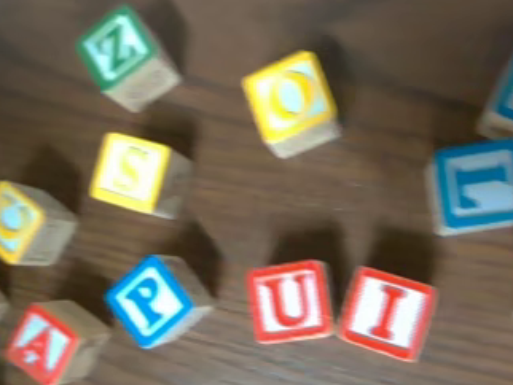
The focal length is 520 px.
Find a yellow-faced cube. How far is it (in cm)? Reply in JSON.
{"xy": [142, 172], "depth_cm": 22.2}
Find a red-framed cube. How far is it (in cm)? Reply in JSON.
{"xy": [389, 301], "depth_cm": 19.6}
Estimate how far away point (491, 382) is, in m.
0.214
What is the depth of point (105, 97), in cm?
26.2
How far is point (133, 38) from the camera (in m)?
0.225
